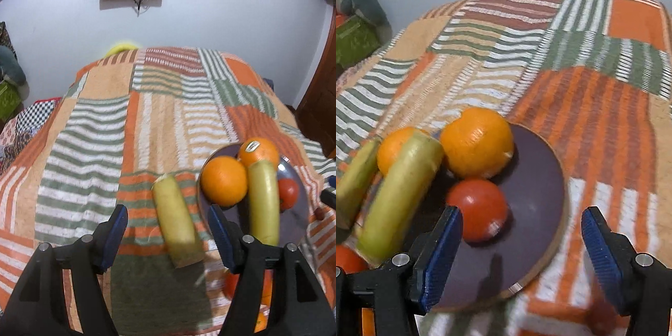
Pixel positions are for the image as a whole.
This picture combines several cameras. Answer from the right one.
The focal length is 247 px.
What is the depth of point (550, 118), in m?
0.28
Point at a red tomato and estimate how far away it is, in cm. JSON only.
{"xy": [479, 208], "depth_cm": 16.0}
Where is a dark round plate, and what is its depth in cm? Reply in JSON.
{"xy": [543, 190], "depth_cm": 19.4}
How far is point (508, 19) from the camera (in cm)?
42.9
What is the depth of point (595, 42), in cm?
35.8
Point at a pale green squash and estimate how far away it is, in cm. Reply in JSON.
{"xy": [400, 196], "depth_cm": 16.4}
